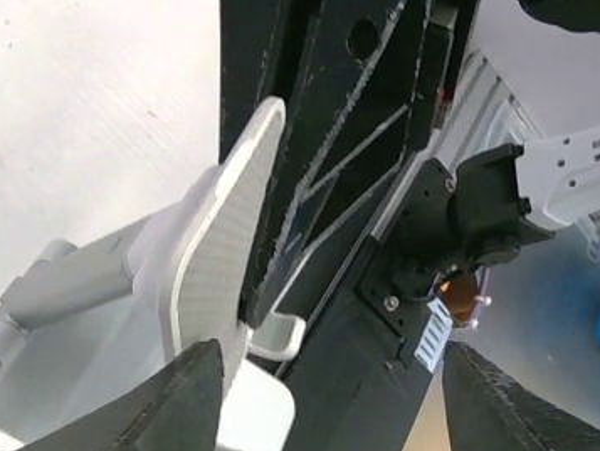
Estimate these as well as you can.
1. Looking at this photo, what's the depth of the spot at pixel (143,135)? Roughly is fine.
I'd say 19 inches.
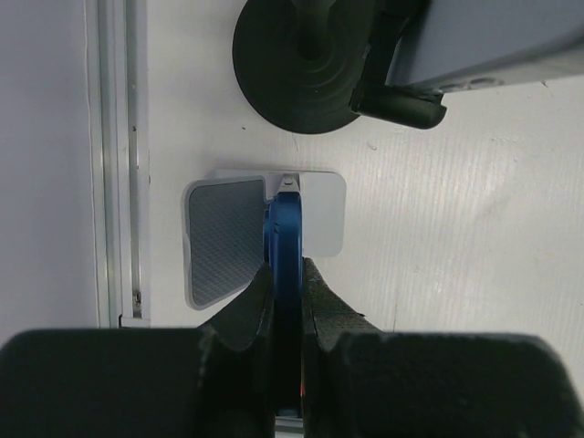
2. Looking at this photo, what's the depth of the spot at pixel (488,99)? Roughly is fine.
I'd say 10 inches.
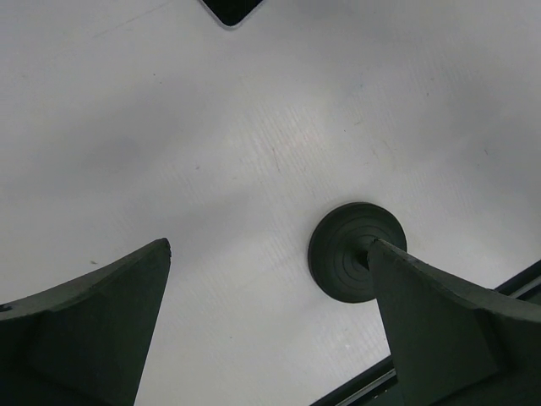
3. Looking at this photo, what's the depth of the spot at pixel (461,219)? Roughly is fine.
I'd say 15 inches.
